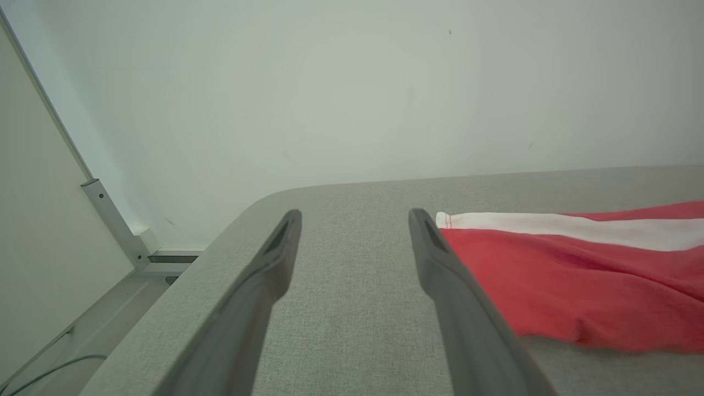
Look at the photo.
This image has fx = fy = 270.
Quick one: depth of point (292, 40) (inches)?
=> 22.8
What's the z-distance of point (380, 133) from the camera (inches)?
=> 25.4
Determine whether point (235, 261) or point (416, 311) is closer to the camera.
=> point (416, 311)
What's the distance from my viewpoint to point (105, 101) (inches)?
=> 28.5
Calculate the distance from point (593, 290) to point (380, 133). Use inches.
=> 20.4
